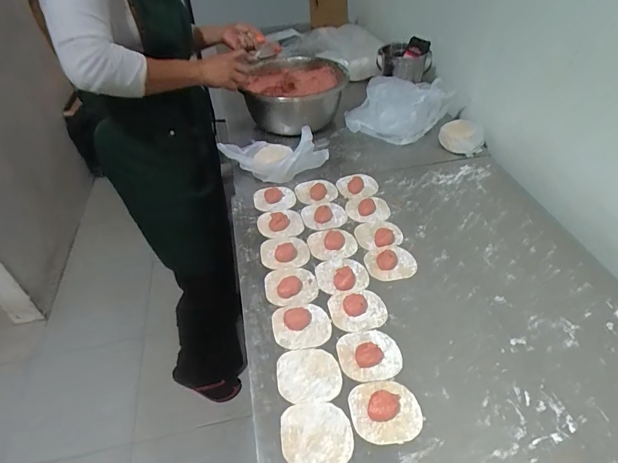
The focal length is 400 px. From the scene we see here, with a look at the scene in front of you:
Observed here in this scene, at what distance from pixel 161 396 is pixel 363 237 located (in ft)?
3.38

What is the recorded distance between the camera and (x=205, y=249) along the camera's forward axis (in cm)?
123.8

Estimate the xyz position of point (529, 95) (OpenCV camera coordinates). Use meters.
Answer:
(0.555, -0.342, 1.006)

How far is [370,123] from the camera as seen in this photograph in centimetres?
111.1

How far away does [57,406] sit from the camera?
1.50 meters

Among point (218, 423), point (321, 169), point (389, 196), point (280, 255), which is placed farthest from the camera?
point (218, 423)

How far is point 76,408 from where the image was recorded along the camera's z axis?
4.848 feet

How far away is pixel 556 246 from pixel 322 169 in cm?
49.2

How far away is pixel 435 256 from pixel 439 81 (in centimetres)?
53.6

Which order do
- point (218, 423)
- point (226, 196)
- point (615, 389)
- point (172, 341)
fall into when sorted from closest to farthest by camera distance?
point (615, 389)
point (226, 196)
point (218, 423)
point (172, 341)

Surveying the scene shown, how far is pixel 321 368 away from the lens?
557 millimetres

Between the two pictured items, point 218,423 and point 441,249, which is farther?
point 218,423

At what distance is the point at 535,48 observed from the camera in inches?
38.04

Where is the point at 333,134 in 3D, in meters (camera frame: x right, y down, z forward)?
(0.063, -0.247, 1.024)

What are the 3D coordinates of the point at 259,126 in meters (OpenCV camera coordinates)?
(-0.126, -0.267, 1.015)

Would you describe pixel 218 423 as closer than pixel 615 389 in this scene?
No

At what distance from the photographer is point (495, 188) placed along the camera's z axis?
0.84 metres

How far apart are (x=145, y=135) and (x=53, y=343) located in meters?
1.18

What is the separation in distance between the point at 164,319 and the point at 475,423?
1288mm

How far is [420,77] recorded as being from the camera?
109.5 cm

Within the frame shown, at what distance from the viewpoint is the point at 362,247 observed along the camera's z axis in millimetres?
723

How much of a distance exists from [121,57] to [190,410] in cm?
108.9

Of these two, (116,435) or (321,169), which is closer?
(321,169)
